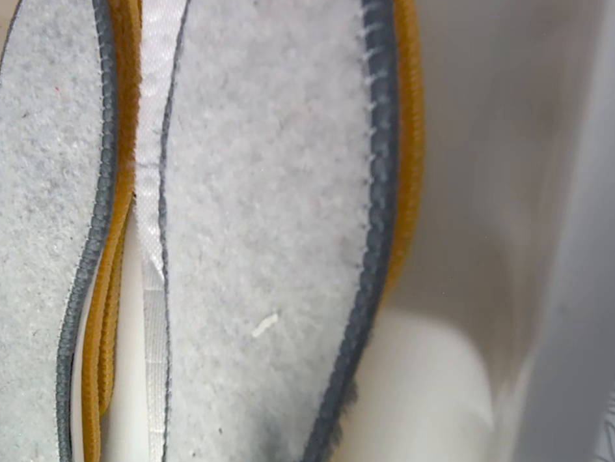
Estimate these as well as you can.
Range to point x=83, y=85?
A) 3.3 in
B) 6.1 in
B

distance point x=458, y=307 and point x=259, y=432
A) 2.6 in
B) 4.9 in
A

What's the spatial distance between point x=189, y=2 and point x=83, y=85?
A) 1.4 in
B) 4.9 in
C) 2.6 in
D) 9.3 in
C

How far back from the lens is point x=458, y=307?
A) 5.1 in
B) 7.6 in
A

whats closer to the camera point x=259, y=432 or point x=504, y=38
A) point x=504, y=38
B) point x=259, y=432
B

How far away from the viewer does point x=395, y=322 sit?
A) 11.6 in
B) 5.4 in
C) 25.1 in
D) 2.5 in
B

Please tell me the depth of point x=189, y=2 as seen from the camera.
A) 4.5 in
B) 8.5 in
C) 16.1 in
D) 2.4 in
A

Straight-line distance, point x=176, y=212 to point x=504, y=38?
A) 2.2 in
B) 3.7 in
C) 11.1 in
D) 6.4 in
B

